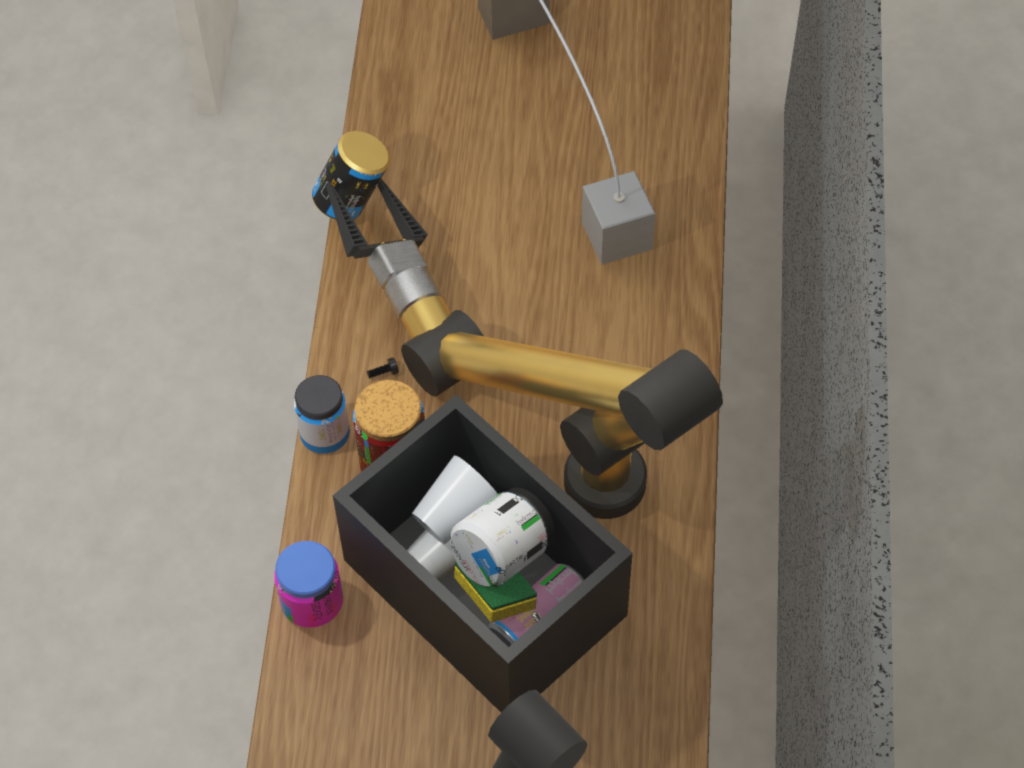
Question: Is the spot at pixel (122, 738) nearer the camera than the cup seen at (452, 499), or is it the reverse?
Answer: The cup seen at (452, 499) is closer.

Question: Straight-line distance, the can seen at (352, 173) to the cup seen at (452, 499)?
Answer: They're about 0.51 m apart.

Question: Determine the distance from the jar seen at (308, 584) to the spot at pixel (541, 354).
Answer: It comes to 0.39 m.

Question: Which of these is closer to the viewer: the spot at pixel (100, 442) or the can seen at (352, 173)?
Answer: Should be the can seen at (352, 173).

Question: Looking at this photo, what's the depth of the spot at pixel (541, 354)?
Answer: The depth is 2.53 m.

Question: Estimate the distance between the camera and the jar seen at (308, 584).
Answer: That's 2.51 m.

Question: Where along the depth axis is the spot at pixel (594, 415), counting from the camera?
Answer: It's roughly 2.53 m from the lens.

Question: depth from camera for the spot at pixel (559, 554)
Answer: Close to 2.59 m.

